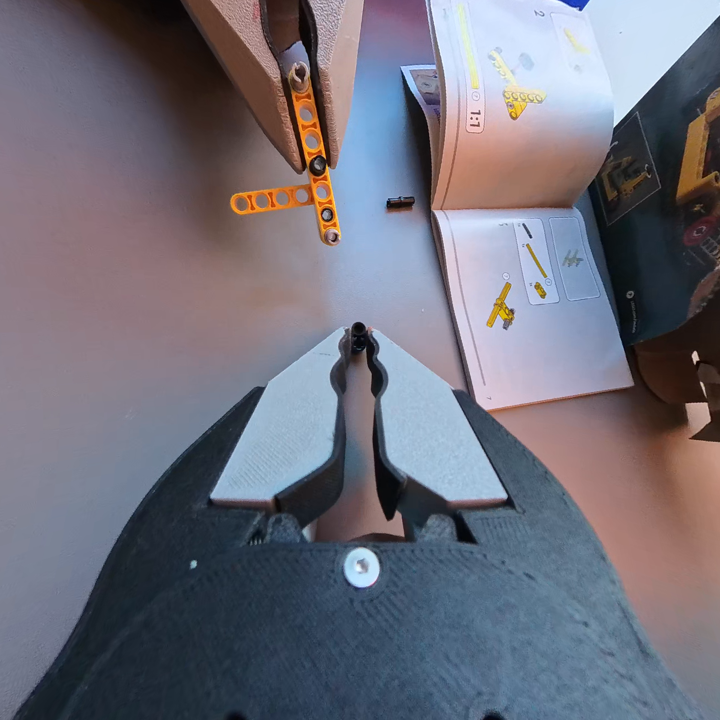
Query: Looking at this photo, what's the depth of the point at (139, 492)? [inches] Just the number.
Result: 5.0
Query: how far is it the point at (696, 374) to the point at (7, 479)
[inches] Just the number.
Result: 13.9
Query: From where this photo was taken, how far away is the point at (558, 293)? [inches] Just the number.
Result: 7.2
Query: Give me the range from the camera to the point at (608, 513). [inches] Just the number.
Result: 6.3
